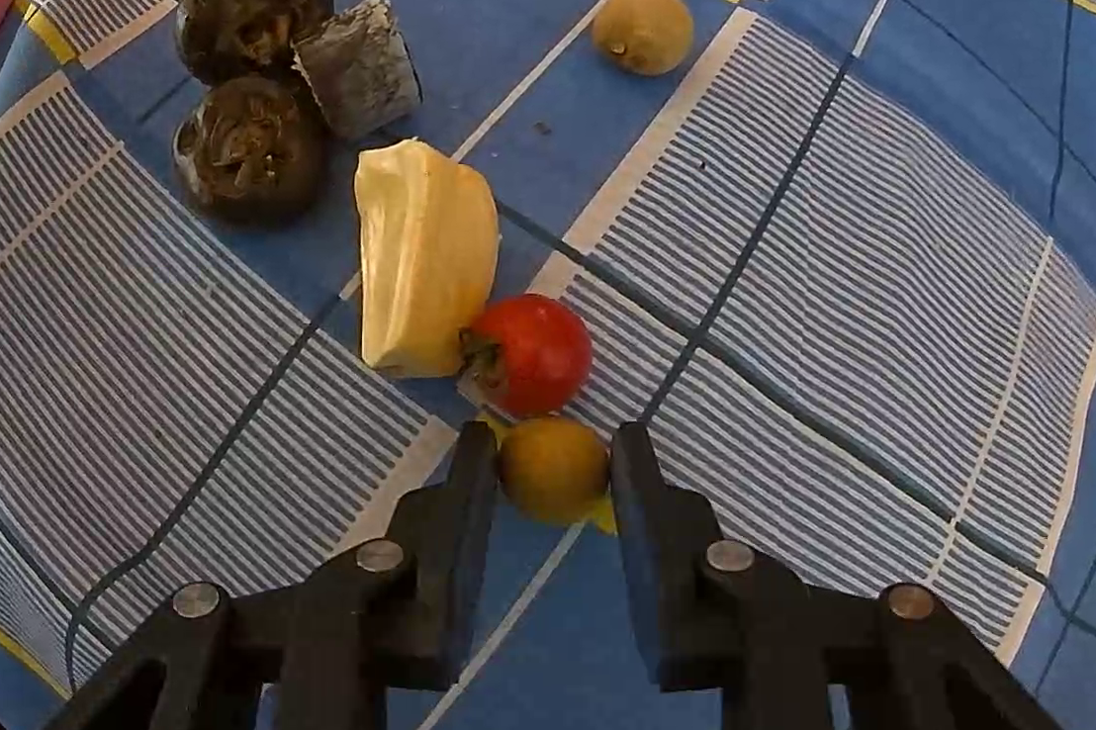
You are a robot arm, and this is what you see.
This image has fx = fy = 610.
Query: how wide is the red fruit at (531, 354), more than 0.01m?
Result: Yes
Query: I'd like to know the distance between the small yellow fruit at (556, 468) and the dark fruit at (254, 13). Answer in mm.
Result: 133mm
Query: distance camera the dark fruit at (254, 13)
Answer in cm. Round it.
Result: 13cm
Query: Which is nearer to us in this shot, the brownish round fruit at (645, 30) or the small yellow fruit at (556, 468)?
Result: The small yellow fruit
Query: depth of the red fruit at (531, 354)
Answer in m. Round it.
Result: 0.12m
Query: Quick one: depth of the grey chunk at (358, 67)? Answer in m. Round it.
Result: 0.14m
